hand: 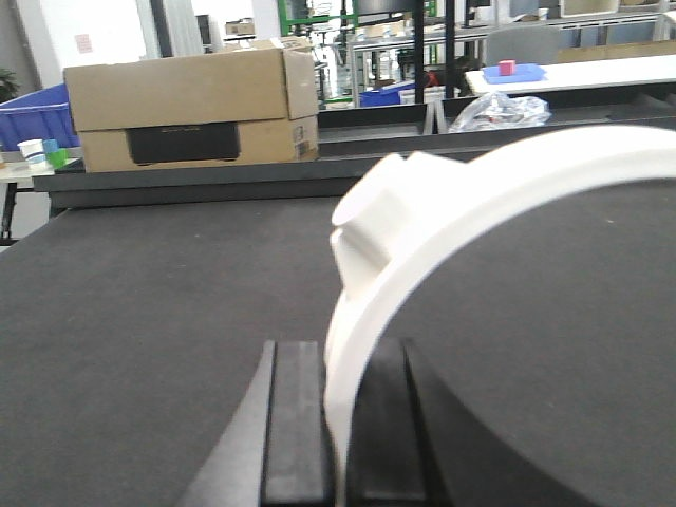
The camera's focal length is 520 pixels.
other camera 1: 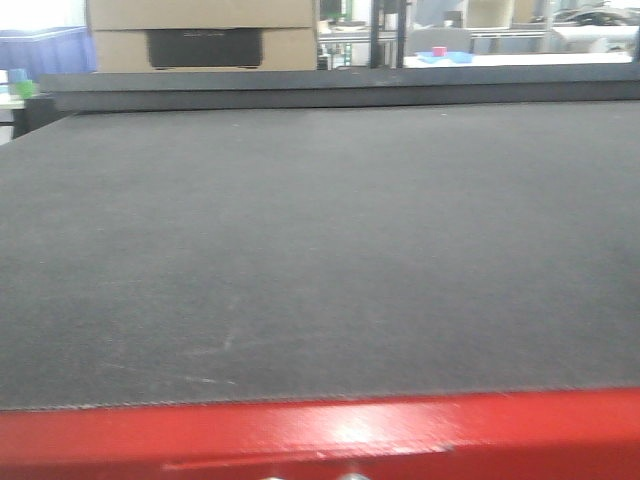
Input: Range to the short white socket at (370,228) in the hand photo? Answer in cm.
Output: 8.8 cm.
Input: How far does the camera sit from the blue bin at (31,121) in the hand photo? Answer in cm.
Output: 168.3 cm.
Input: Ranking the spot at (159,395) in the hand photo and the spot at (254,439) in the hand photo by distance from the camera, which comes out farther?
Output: The spot at (159,395) in the hand photo.
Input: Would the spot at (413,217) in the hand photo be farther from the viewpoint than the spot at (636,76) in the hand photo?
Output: Nope.
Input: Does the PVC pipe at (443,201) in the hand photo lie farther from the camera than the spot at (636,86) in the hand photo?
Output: Nope.
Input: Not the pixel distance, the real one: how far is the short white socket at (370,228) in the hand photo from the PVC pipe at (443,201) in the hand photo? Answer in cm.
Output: 1.3 cm.
